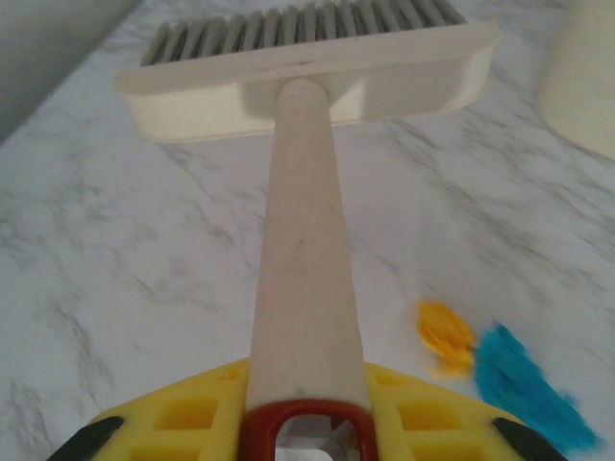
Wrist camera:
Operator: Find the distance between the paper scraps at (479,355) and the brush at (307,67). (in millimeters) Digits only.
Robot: 190
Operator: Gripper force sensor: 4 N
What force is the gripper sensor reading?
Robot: 4 N
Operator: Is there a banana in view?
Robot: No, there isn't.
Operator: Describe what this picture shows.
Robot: A yellow gripper holds a cream brush with grey bristles over a white marbled surface, with crumpled yellow and blue scraps lying to the right.
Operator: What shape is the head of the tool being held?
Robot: A long, narrow bar
